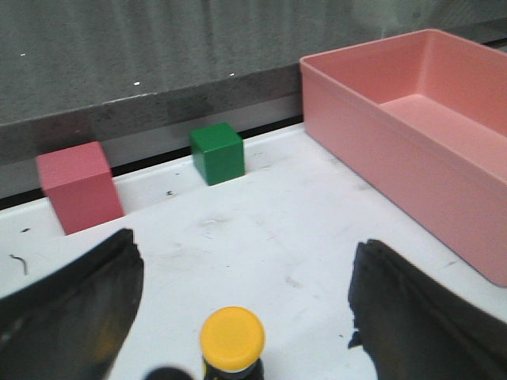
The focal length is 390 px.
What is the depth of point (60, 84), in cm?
43.7
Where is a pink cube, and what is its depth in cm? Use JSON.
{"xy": [74, 174], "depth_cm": 36.3}
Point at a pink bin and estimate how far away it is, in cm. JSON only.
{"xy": [409, 107], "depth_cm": 58.7}
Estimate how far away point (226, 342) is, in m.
0.22
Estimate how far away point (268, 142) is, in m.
0.51
